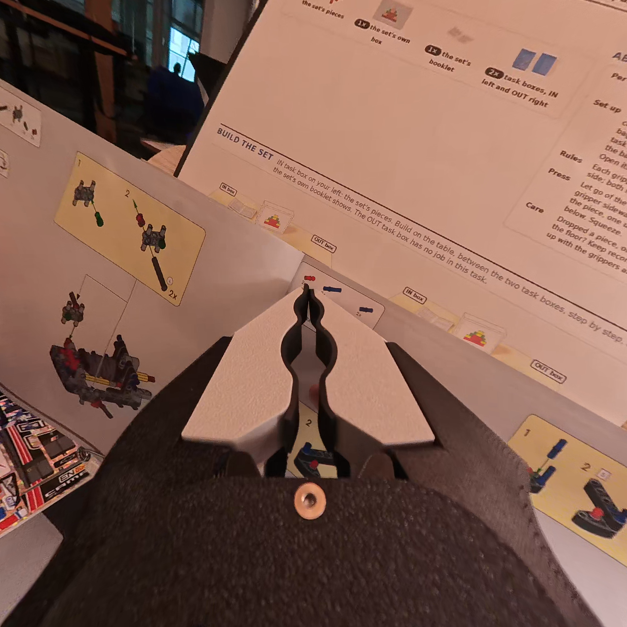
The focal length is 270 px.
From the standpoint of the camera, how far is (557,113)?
135 millimetres

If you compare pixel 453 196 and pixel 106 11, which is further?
pixel 106 11

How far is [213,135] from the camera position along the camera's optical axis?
0.17 meters

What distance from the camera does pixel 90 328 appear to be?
16.6 centimetres

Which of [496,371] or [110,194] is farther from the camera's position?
[110,194]

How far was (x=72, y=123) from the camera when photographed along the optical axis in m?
0.15

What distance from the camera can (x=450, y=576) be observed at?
0.04 m

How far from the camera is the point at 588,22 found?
0.13m

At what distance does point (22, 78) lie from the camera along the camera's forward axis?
2317mm

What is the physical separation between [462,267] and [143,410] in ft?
0.49

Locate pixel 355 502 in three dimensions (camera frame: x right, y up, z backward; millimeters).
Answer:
(8, -35, -49)

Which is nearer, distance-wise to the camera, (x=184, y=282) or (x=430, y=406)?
(x=430, y=406)

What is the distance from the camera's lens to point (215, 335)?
0.15 metres

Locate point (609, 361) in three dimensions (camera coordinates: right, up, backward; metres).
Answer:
(0.139, -0.022, -0.127)

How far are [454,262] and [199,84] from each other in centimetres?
486.3

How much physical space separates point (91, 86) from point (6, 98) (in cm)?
318.6

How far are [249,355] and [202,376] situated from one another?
0.02m
